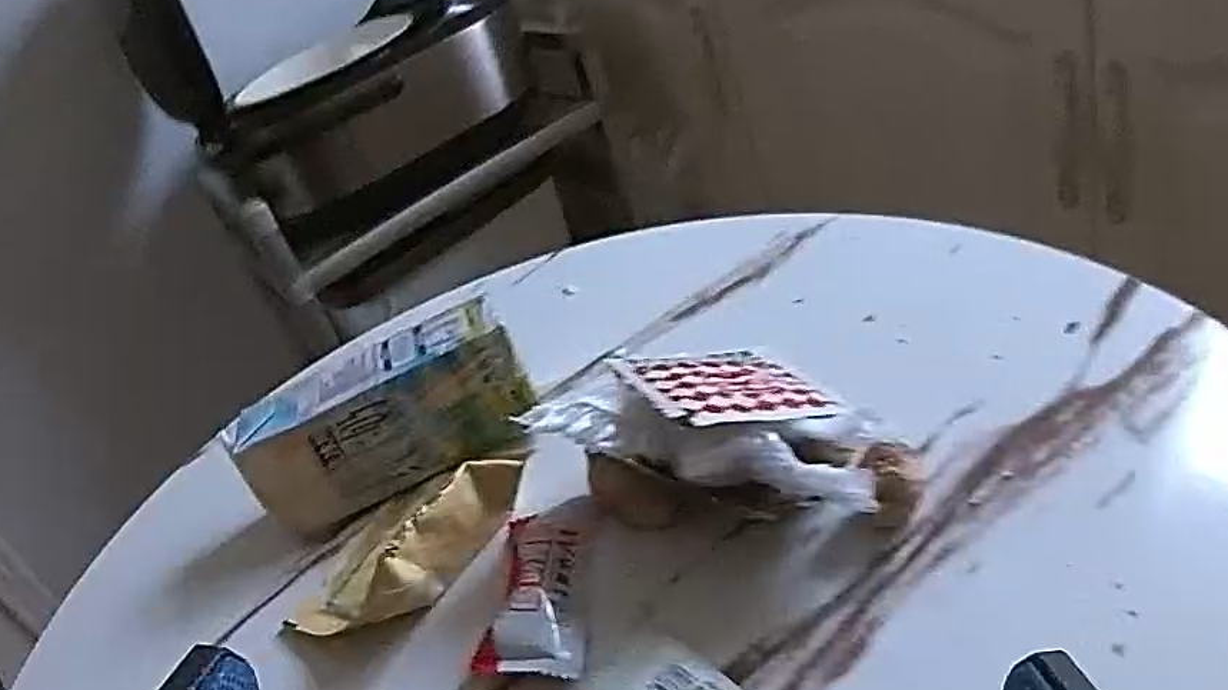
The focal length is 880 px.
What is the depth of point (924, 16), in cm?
67.7
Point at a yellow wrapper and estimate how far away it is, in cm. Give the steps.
Pixel: (421, 542)
Opposite edges: (335, 635), (493, 458)
Size in pixels = sqrt((493 - 335)**2 + (635 - 458)**2) = 237 px
Real size ~ 8.9 cm
Distance = focal length * real size / size in pixels = 880 * 8.9 / 237 = 33.0 cm
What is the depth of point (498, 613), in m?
0.302
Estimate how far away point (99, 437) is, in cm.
108.4
